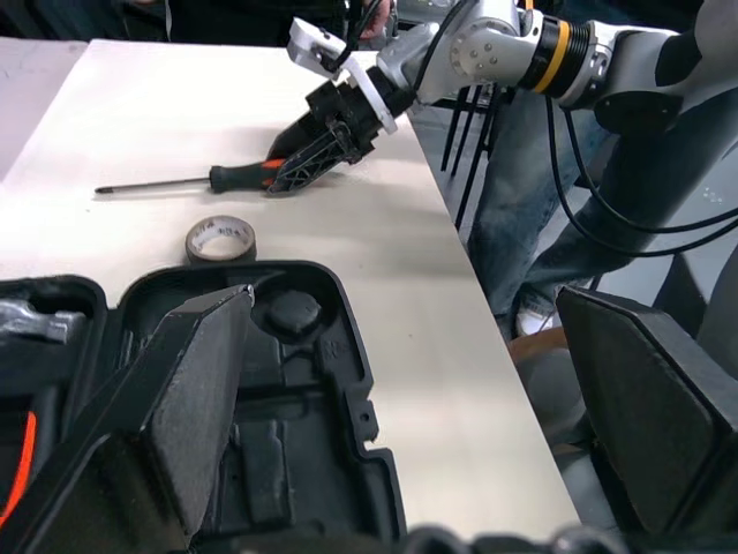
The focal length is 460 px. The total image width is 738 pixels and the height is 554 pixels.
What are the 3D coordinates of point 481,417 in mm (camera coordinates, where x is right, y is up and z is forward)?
(67, -83, 272)

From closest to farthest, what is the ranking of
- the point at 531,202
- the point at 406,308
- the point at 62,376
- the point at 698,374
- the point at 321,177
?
1. the point at 698,374
2. the point at 62,376
3. the point at 406,308
4. the point at 321,177
5. the point at 531,202

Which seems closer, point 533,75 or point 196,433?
point 196,433

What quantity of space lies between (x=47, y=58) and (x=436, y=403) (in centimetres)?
55.2

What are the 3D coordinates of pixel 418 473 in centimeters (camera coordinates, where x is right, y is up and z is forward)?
(2.6, -10.4, 24.2)

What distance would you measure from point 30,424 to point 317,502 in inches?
5.65

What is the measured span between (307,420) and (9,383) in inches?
5.91

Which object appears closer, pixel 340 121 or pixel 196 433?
pixel 196 433

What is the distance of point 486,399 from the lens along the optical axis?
0.28 meters

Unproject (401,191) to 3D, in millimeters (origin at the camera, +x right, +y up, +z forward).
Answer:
(29, 79, 410)

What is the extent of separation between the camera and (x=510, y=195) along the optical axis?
794 mm

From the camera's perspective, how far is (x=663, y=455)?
68 millimetres

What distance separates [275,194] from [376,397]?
204mm

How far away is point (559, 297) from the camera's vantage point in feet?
0.34

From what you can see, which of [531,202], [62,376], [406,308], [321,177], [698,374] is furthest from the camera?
[531,202]

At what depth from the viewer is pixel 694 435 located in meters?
0.06

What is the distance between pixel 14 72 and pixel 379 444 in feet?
1.73

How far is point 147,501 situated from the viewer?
2.46 inches

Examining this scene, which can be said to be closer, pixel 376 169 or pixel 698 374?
pixel 698 374

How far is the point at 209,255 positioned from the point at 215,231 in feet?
0.08

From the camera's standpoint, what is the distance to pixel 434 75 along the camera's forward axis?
0.38 meters

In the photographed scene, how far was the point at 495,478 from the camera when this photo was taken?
0.25m

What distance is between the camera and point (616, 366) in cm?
8.0
